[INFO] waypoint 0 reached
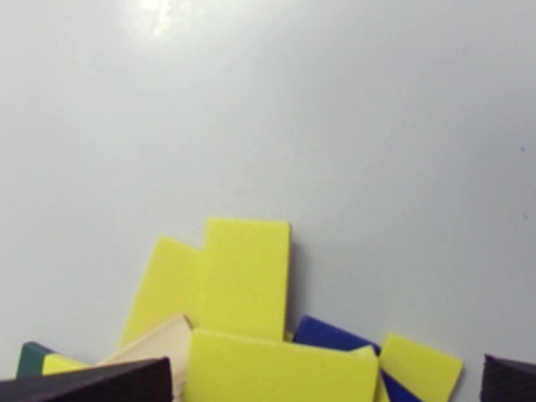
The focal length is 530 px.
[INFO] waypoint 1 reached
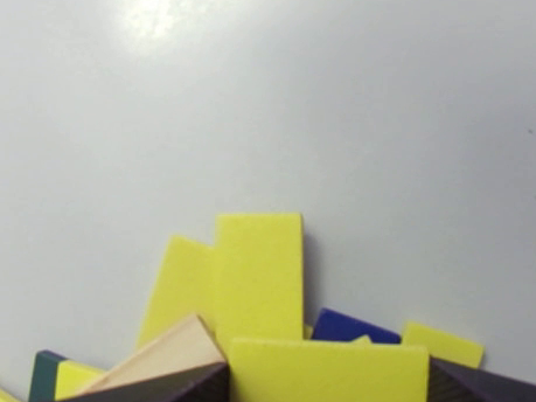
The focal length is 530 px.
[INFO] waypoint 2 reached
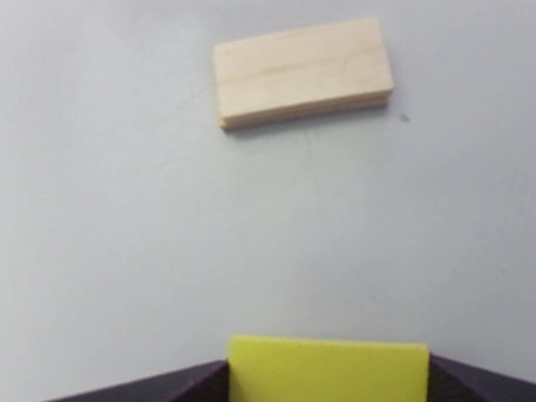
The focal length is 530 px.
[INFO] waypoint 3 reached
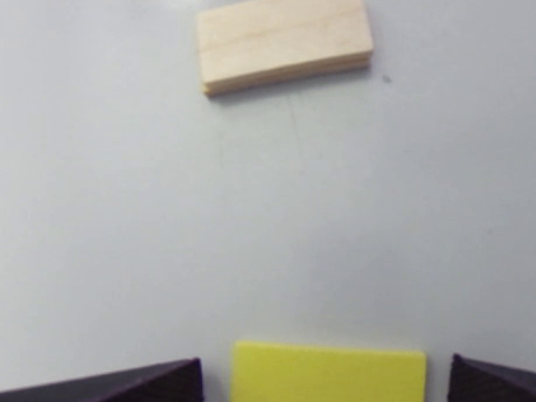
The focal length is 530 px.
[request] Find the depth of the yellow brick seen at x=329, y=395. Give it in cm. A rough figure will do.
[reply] 11cm
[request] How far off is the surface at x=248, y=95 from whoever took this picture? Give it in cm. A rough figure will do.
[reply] 13cm
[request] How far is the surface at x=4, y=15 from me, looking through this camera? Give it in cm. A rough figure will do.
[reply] 14cm
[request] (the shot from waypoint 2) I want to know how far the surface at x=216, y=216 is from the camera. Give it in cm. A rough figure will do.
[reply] 12cm
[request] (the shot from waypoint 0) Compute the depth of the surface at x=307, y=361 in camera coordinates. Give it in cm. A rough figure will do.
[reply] 11cm
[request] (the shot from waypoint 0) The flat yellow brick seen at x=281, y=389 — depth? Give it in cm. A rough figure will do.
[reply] 11cm
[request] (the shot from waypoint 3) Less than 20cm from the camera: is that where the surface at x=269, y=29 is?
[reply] Yes
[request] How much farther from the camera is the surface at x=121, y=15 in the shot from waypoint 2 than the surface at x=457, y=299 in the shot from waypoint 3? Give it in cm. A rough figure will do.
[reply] 3cm
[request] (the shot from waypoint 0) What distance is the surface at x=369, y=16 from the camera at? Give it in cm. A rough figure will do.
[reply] 15cm
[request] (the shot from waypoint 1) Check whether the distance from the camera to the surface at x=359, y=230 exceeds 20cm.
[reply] No
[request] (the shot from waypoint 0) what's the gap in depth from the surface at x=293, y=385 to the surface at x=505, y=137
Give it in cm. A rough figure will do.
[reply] 2cm
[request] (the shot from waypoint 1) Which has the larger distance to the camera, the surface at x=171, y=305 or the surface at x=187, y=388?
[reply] The surface at x=171, y=305
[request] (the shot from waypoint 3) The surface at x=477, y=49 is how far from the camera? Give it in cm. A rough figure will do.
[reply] 12cm
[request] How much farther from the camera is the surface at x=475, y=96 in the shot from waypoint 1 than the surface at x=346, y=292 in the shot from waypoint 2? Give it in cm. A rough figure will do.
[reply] 2cm
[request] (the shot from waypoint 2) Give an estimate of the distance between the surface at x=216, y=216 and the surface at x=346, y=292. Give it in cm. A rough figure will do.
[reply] 3cm
